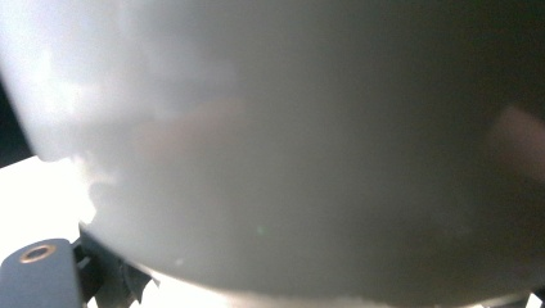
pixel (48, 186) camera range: 449 millimeters
